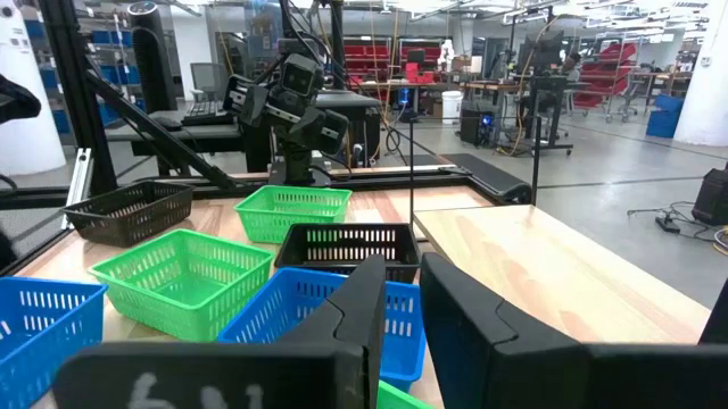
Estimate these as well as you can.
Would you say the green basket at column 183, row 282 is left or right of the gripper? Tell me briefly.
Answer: Left for the green basket at column 183, row 282.
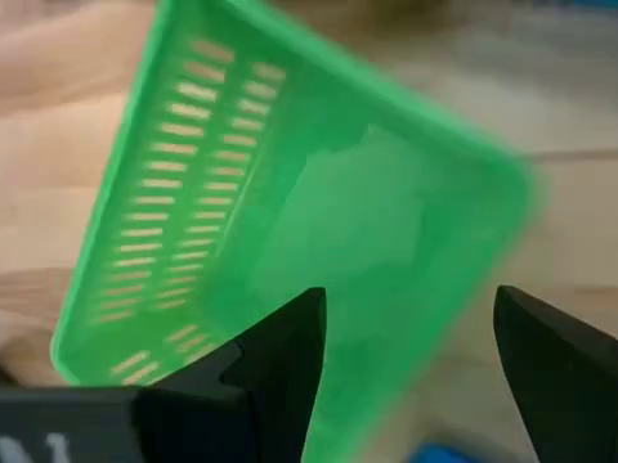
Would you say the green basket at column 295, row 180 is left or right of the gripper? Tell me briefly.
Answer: Left for the green basket.
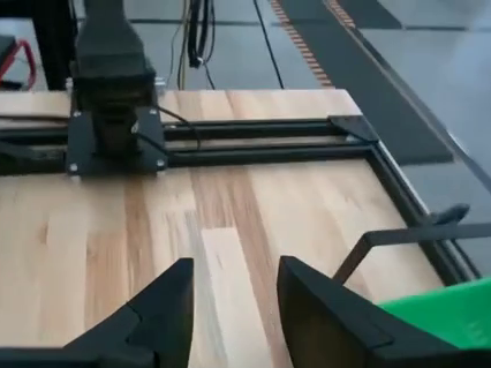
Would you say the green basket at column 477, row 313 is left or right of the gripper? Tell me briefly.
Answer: Right for the green basket.
